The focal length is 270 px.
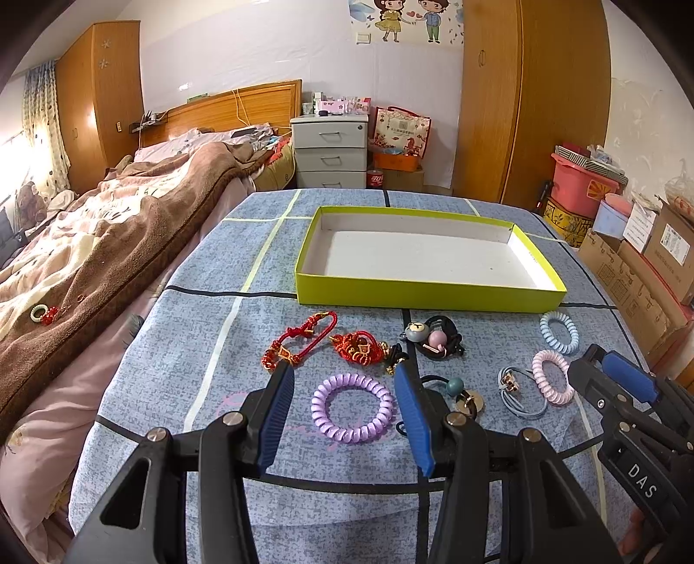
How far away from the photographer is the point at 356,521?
0.109 m

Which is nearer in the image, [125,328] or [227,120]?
[125,328]

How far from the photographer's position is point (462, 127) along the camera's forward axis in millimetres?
1311

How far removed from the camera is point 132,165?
1.222m

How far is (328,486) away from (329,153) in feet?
4.619

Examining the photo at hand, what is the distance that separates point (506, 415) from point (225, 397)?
205 millimetres

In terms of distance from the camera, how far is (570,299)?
24.1 centimetres

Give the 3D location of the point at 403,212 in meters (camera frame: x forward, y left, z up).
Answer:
(0.324, -0.078, 0.111)

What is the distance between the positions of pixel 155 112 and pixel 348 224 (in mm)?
2386

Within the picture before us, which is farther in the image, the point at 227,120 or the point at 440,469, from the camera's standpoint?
the point at 227,120

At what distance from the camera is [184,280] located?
0.859 ft

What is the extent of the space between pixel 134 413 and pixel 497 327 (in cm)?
31.9

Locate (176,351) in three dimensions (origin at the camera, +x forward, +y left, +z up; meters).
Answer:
(0.195, 0.143, -0.045)

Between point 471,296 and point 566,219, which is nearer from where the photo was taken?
point 471,296

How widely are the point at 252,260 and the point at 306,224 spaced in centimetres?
10.4

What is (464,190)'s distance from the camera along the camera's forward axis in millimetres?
1418

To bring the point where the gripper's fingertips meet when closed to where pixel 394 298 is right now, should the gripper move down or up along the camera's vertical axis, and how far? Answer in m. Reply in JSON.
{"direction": "up", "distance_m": 0.035}

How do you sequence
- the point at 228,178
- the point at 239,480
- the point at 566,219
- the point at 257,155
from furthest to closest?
1. the point at 257,155
2. the point at 566,219
3. the point at 228,178
4. the point at 239,480

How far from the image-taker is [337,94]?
136.8 cm

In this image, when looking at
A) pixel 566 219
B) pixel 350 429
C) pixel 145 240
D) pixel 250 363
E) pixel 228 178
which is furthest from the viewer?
pixel 566 219

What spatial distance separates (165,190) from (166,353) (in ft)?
2.961

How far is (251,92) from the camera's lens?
4.247ft

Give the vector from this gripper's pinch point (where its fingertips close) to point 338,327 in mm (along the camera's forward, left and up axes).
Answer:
(90, 3, 11)

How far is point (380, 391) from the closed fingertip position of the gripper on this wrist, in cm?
5.4

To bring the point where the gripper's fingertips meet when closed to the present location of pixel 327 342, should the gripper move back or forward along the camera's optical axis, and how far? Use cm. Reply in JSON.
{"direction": "forward", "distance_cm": 7.8}

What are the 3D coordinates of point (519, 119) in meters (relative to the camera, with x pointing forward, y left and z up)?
(0.704, -0.704, 0.713)

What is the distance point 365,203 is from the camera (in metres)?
0.406
